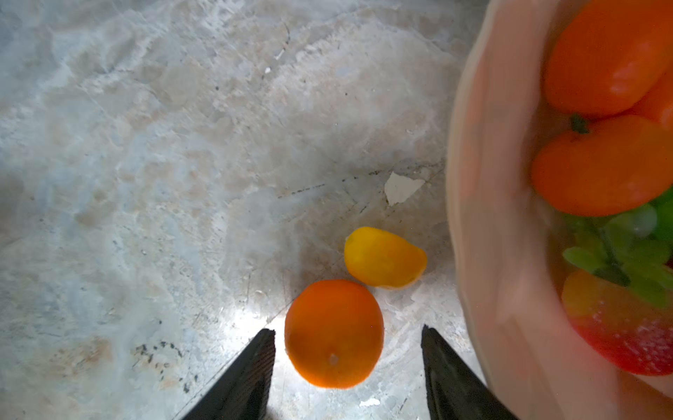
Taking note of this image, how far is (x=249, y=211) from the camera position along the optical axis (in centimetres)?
11.1

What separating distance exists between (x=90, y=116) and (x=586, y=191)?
0.662ft

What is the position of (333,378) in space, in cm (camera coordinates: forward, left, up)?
(9.5, 0.5, -6.5)

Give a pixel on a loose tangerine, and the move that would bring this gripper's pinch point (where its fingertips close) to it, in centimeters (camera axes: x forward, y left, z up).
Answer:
[333,334], offset (0.0, 0.4, 0.3)

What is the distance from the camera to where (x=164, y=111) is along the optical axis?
0.331ft

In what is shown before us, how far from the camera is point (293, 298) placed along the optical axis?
0.12m

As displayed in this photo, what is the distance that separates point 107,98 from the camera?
98mm

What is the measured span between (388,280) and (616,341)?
94 millimetres

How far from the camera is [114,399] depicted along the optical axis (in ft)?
0.37

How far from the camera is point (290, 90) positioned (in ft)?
0.35

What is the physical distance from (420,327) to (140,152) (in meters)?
0.16

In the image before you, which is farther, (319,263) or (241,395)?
(319,263)

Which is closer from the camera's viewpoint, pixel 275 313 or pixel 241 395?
pixel 241 395

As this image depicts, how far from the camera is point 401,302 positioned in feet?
0.42

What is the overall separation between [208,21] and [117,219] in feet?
0.29

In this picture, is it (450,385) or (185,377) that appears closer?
(450,385)

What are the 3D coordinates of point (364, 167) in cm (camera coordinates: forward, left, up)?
(11.5, -0.9, 1.8)

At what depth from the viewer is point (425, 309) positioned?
12.9 cm
